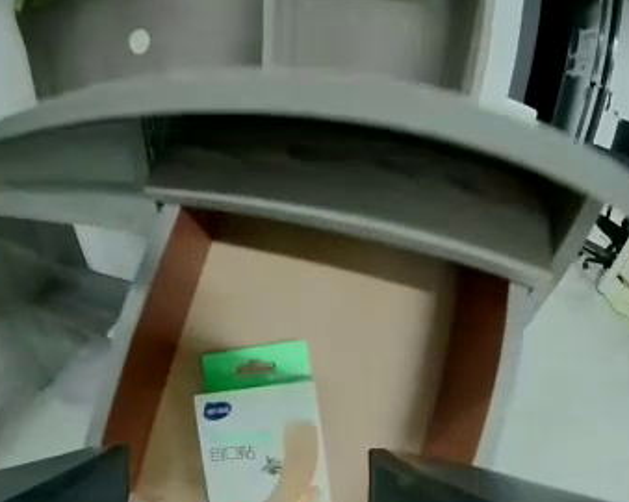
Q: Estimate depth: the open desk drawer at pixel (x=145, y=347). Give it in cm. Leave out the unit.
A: 13.6
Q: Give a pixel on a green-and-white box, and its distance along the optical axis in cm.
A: (x=264, y=451), 12.8 centimetres
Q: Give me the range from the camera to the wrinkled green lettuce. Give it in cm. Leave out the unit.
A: Wrinkled green lettuce not visible
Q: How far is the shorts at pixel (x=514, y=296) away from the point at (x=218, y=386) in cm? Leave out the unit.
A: Not found
